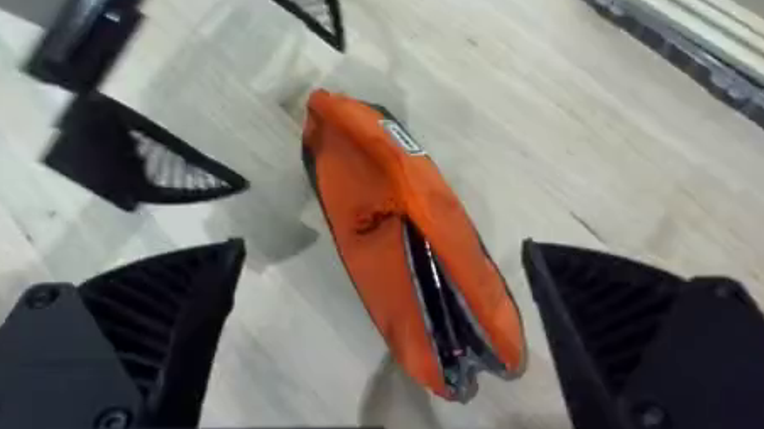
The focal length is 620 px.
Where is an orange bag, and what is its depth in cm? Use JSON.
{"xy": [428, 282], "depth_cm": 37.1}
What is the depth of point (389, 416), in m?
0.430
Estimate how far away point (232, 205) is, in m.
0.500
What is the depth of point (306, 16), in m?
0.338
